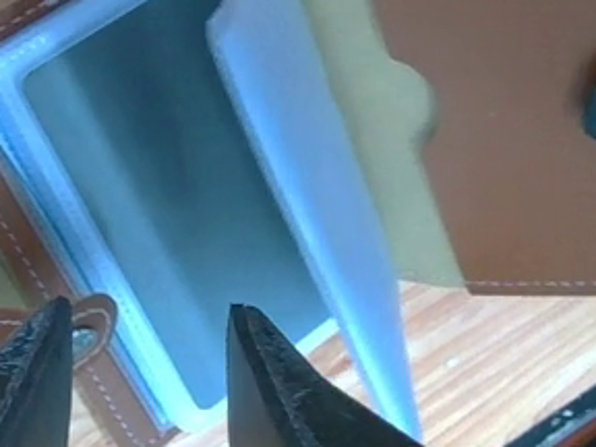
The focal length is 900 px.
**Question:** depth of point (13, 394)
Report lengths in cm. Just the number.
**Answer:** 9.7

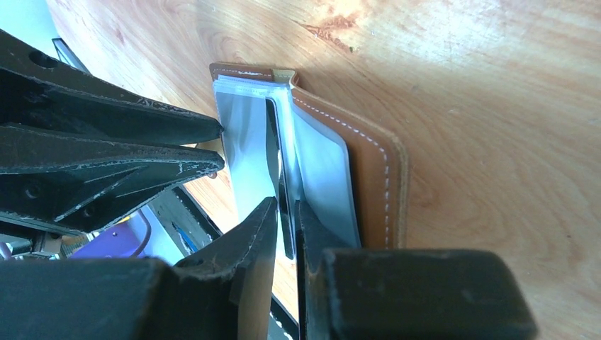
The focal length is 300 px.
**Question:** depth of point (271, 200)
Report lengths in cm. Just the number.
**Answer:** 13.9

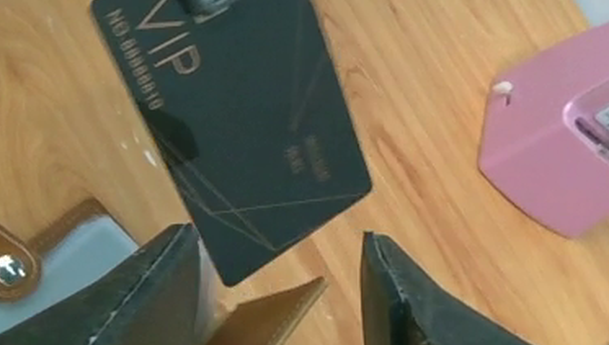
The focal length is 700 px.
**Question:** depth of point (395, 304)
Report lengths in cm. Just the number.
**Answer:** 10.0

